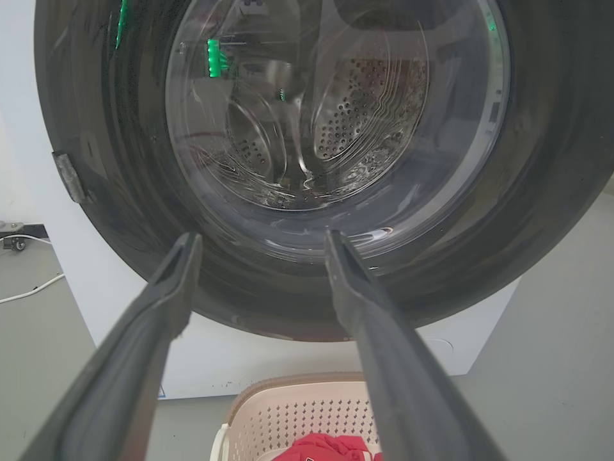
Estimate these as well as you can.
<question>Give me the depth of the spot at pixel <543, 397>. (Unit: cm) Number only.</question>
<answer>61.1</answer>
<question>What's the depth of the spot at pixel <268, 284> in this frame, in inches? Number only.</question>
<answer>14.4</answer>
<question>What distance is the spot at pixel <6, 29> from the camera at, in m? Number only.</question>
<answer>0.217</answer>
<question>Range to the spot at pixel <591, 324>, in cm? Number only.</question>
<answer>76.8</answer>
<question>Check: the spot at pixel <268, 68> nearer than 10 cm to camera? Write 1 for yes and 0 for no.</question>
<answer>0</answer>
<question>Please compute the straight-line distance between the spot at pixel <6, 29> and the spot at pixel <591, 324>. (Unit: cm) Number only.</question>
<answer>111.0</answer>
